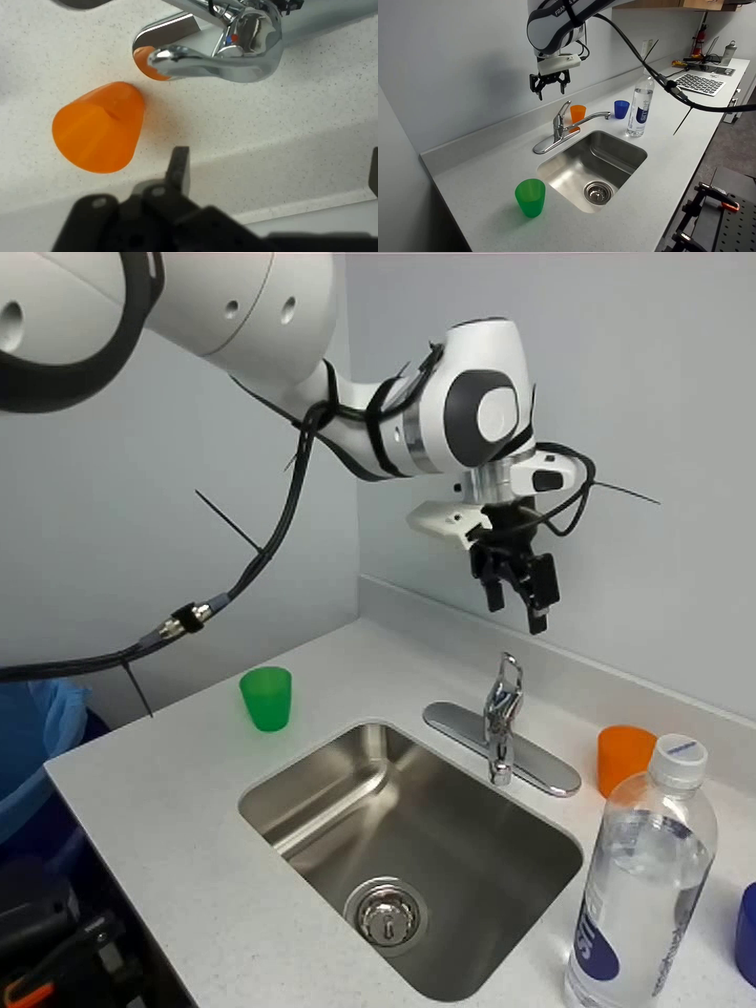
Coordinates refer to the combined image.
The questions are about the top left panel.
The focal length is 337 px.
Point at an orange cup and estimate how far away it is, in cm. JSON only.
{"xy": [101, 129], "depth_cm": 36.1}
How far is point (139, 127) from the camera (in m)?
0.33
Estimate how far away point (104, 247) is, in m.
0.09
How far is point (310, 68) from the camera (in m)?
0.33
